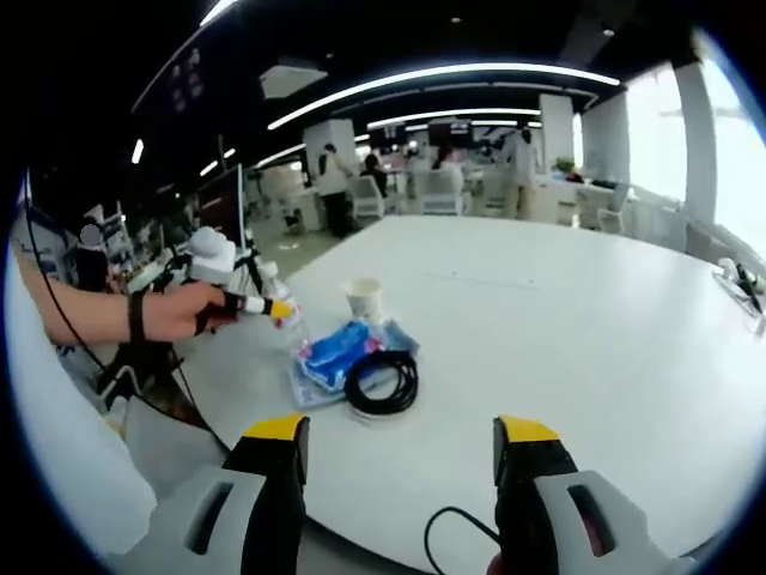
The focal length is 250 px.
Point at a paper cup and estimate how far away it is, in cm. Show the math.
Pixel: (363, 290)
Edge pixels: (348, 302), (380, 299)
Size in the image = sqrt((380 - 348)^2 + (302 - 299)^2) = 32 px
Physical size ≈ 5.9 cm
Depth = focal length * physical size / size in the image = 250 * 5.9 / 32 = 46.1 cm
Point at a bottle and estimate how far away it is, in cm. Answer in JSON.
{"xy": [296, 340], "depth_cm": 46.7}
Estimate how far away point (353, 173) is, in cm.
293.0
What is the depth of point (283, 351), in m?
0.463
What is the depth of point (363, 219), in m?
3.150
